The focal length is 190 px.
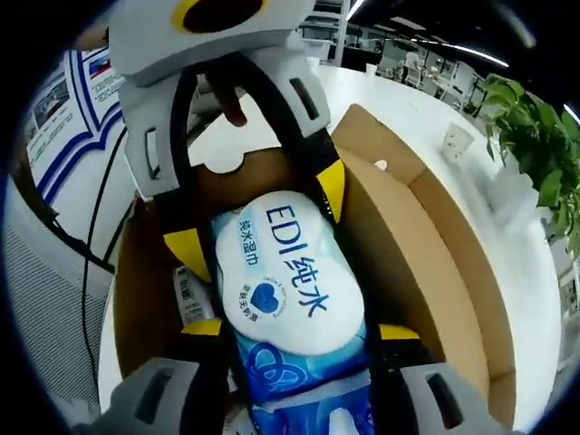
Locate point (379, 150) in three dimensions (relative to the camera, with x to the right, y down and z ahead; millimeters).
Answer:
(77, -80, 162)

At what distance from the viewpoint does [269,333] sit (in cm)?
8.6

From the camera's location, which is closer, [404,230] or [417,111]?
[404,230]

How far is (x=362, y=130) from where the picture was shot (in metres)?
0.136

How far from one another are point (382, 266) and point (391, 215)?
0.110ft

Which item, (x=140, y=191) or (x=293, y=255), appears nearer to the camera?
(x=140, y=191)

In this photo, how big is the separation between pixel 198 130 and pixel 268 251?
219.1 cm

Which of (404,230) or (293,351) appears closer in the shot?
(293,351)

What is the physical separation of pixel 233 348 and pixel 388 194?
0.483ft

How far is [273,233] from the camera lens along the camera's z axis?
114 mm

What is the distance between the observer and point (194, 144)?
28.1 cm

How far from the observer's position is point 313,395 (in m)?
0.078

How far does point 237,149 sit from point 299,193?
0.632 ft

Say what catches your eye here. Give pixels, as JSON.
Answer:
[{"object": "white paper cup", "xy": [456, 142]}]

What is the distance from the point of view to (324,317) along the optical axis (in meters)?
0.088

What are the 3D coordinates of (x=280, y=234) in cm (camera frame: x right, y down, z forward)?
(-1.1, 0.0, 11.4)

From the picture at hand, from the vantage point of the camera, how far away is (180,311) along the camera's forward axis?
11.7 centimetres

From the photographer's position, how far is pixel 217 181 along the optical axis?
0.410 feet
